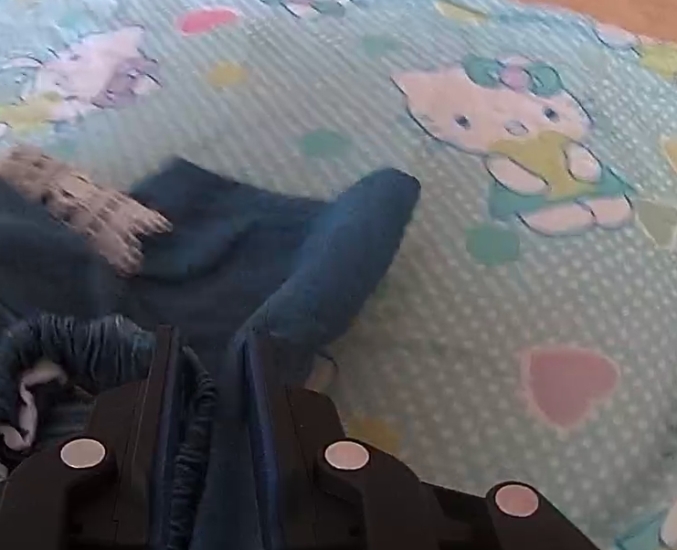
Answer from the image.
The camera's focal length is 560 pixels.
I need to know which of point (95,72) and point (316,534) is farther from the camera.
I'd go with point (95,72).
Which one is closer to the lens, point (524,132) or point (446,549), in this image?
point (446,549)
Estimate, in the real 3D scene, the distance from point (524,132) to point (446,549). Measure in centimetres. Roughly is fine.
I get 21 cm.
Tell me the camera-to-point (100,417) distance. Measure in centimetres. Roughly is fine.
Point (100,417) sits about 8 cm away.
